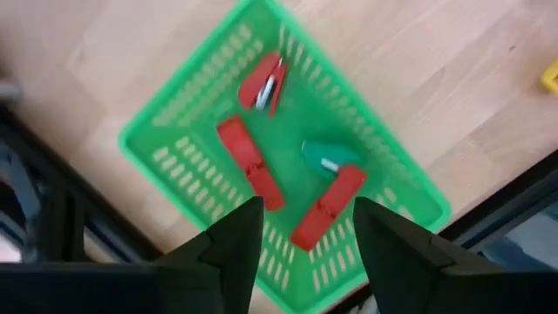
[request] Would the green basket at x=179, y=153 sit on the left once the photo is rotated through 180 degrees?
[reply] no
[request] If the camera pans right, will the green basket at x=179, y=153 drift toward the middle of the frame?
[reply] no
